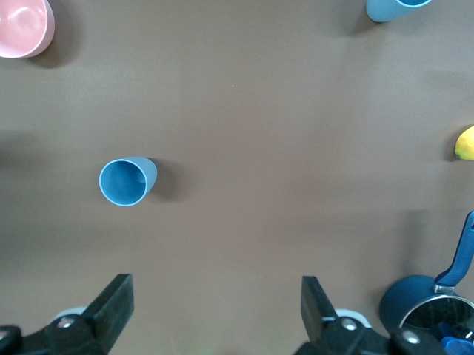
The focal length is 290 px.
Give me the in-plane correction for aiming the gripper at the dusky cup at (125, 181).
left by 194 mm / up by 12 mm
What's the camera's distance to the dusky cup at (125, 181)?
~526 mm
